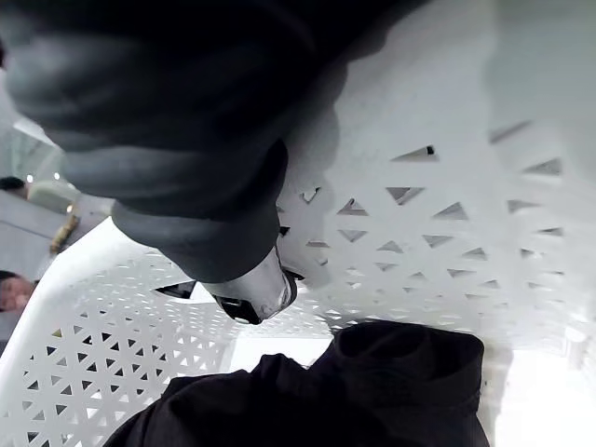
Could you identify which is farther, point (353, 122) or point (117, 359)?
point (117, 359)

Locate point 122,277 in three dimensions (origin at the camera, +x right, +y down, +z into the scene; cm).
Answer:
(-10.8, 2.8, 18.1)

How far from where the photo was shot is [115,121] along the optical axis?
45 mm

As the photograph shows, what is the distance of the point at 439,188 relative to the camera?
70 millimetres

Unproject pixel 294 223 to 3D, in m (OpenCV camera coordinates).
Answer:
(0.002, -0.003, 0.095)

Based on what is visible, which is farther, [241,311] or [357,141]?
[241,311]

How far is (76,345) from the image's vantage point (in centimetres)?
20.2

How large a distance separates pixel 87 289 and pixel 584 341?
0.264m

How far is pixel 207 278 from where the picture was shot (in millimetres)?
83

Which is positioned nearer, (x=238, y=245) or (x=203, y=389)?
(x=238, y=245)

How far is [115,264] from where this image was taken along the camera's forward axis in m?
0.169

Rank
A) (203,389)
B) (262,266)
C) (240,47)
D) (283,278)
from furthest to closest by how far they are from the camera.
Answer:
(203,389)
(283,278)
(262,266)
(240,47)

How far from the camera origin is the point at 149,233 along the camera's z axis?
6.8 centimetres

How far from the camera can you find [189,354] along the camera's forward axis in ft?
0.917

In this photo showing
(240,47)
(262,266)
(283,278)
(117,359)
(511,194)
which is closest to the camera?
(240,47)

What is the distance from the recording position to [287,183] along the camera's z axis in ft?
0.263

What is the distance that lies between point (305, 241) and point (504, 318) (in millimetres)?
91

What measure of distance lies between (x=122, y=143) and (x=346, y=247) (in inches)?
2.89

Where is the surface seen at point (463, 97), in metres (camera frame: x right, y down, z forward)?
(0.030, -0.024, 0.049)

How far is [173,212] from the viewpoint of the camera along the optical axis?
6.4 centimetres

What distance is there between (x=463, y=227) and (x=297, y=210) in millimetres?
48

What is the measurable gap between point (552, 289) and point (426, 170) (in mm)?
69

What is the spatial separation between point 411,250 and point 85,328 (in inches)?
9.02
